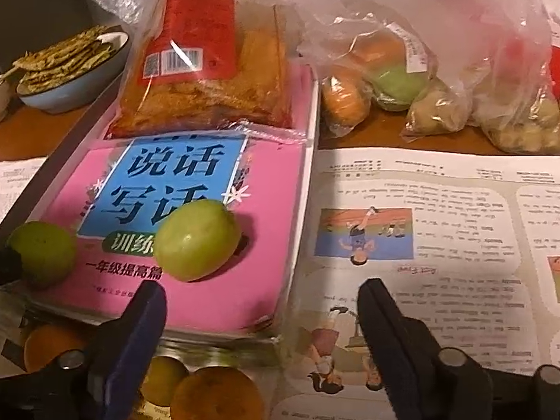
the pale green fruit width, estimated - 5 cm.
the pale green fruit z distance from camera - 18 cm.
